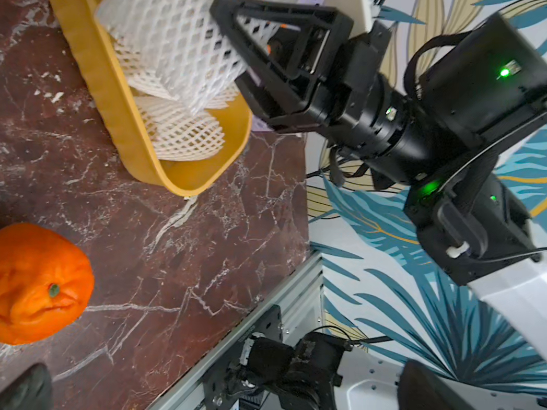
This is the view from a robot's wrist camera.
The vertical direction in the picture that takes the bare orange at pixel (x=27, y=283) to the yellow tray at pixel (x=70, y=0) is up.
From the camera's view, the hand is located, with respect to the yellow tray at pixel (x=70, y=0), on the right.
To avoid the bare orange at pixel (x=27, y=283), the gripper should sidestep right.
